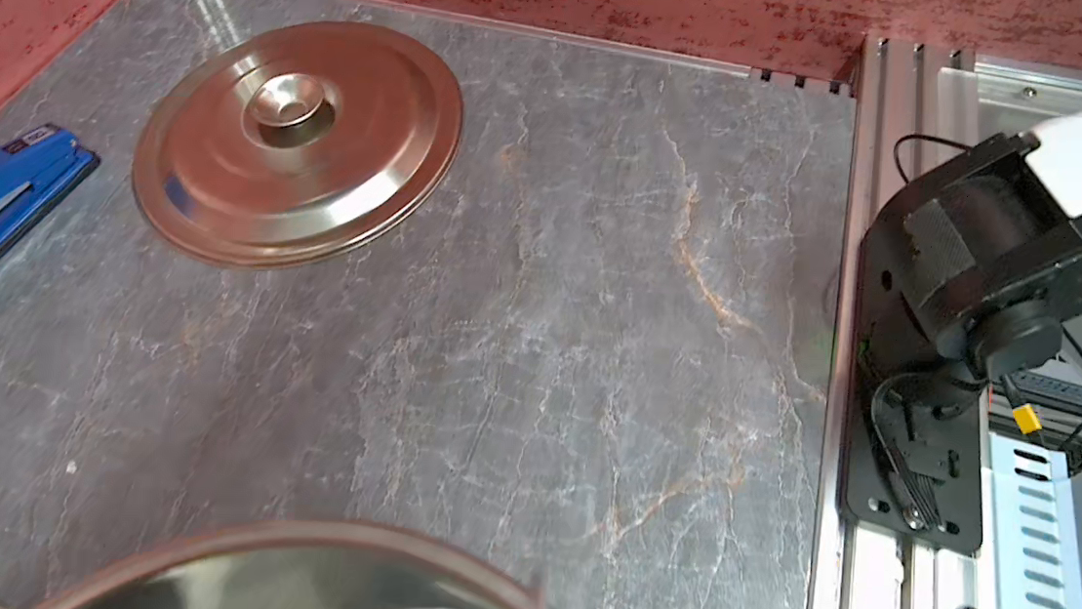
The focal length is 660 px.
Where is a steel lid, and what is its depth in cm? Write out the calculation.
Location: (297, 144)
Opposite edges: (150, 219), (449, 69)
Span in the image = √((449 - 150)² + (219 - 69)²) = 335 px
Real span ≈ 26.1 cm
Depth = focal length · real span / span in the image = 660 · 26.1 / 335 = 51.4 cm
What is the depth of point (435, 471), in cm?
38.6
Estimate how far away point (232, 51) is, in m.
0.590
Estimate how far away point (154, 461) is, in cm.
39.5
